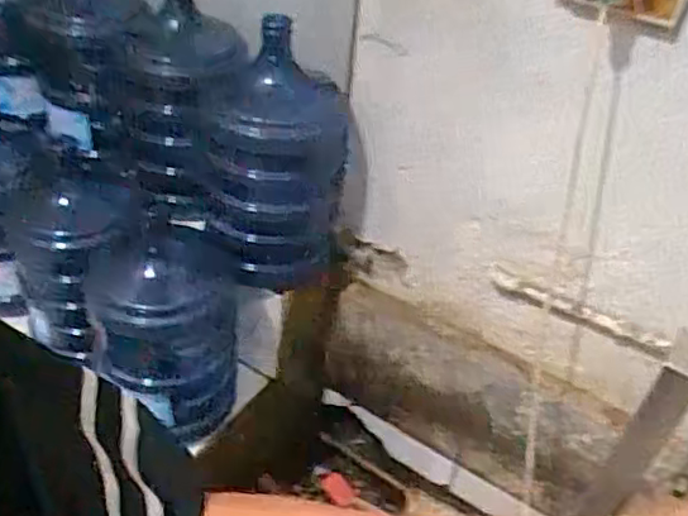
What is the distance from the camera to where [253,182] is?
131.2 cm

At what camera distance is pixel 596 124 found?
3.808 feet

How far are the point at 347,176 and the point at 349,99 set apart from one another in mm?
163

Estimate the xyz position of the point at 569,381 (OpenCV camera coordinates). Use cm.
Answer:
(41.5, 22.7, 139.2)

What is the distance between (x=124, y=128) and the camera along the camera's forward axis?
1.551 metres

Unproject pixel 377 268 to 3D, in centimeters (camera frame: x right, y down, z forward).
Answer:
(6.8, 2.2, 153.4)

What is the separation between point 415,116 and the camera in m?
1.378

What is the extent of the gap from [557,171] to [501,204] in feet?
0.371

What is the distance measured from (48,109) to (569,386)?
123.5 cm

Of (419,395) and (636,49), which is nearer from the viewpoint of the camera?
(636,49)

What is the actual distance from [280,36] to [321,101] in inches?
5.92

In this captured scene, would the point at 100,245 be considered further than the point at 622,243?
Yes

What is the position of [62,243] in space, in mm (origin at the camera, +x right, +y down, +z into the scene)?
(-518, -27, 1338)

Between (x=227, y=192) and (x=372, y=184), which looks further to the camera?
(x=372, y=184)

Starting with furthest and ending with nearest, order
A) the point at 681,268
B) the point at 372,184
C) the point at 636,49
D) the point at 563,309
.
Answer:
the point at 372,184, the point at 563,309, the point at 681,268, the point at 636,49

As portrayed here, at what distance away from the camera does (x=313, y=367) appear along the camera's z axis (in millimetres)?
1726

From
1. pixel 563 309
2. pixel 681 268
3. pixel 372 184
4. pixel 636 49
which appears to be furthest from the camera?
pixel 372 184

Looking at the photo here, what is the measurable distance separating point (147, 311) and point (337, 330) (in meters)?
0.509

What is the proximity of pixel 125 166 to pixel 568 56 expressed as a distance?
871 millimetres

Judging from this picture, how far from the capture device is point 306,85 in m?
1.409

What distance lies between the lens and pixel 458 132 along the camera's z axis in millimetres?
1358

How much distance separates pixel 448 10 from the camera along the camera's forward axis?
122.0 centimetres

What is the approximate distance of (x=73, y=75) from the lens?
1568 millimetres
